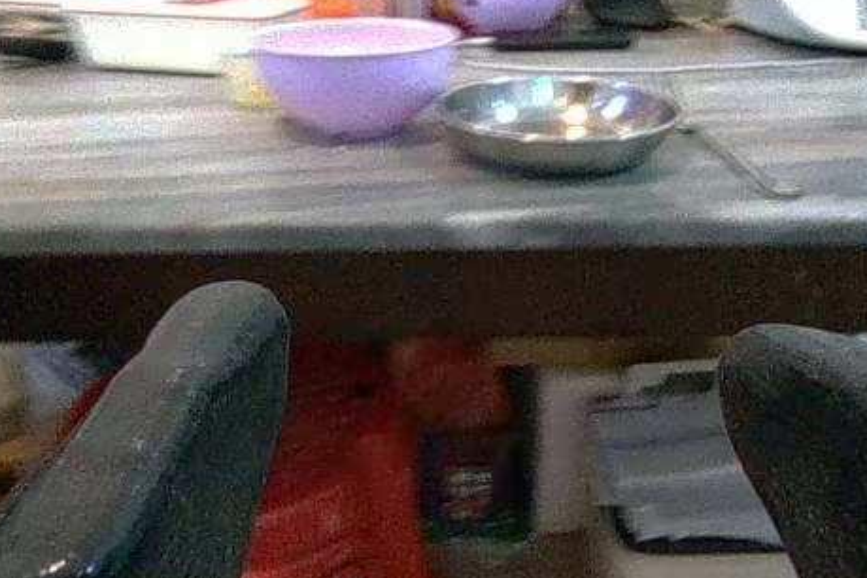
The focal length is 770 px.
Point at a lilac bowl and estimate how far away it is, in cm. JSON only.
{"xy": [352, 80], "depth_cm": 47.1}
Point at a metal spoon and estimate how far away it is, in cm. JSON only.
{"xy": [775, 189], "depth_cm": 43.2}
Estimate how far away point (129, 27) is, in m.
0.694
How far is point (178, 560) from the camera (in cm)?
6.6
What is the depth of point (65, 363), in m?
0.956
